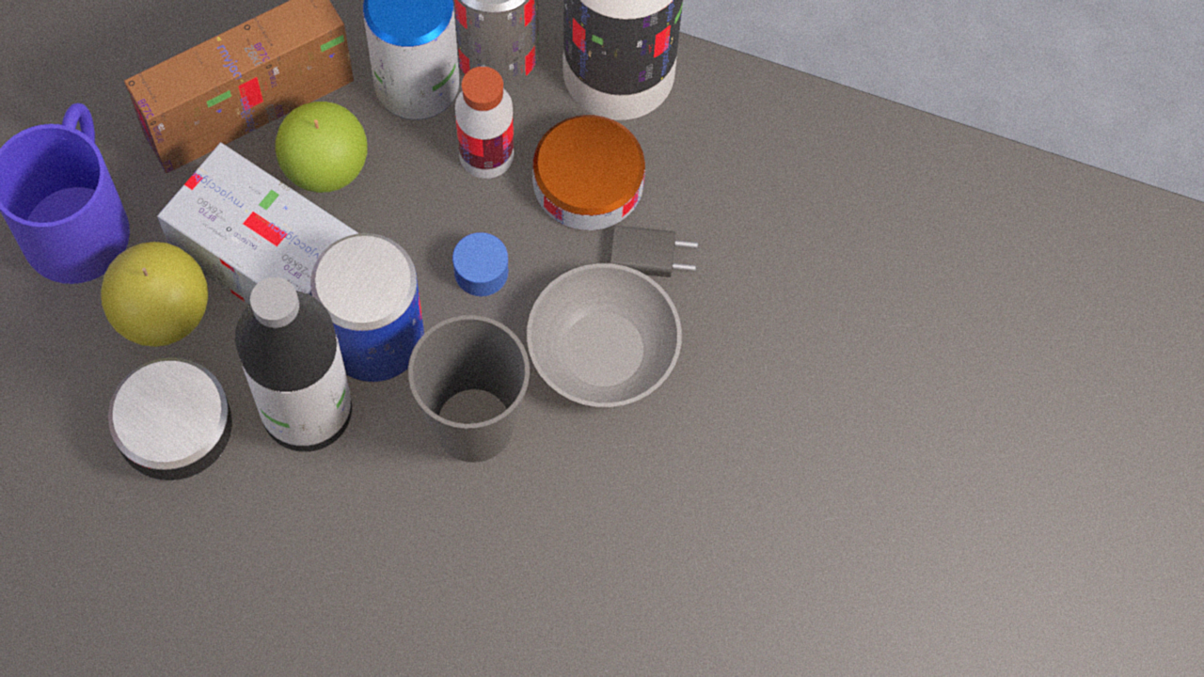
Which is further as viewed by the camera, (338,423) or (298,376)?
(338,423)

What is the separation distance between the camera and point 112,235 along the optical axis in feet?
5.259

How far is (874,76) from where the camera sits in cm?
266.0

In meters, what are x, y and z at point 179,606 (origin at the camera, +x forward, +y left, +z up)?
(1.540, 0.299, -0.189)

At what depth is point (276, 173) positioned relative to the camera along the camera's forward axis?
1.668 meters

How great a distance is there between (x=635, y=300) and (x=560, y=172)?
0.113 metres

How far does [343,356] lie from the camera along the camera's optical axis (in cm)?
156.6

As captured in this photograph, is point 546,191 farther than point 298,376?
Yes

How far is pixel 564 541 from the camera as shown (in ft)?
5.132

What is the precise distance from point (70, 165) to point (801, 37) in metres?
1.261

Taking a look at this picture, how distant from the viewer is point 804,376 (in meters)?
1.616

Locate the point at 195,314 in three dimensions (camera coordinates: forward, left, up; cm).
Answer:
(157.6, 29.5, 1.7)

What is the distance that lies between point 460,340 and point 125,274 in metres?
0.248

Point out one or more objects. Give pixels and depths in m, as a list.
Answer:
- bottle (293, 367): 1.443 m

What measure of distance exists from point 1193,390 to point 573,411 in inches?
18.18

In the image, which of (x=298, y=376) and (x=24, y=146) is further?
(x=24, y=146)

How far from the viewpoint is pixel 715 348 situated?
5.324ft

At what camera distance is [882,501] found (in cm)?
158.1
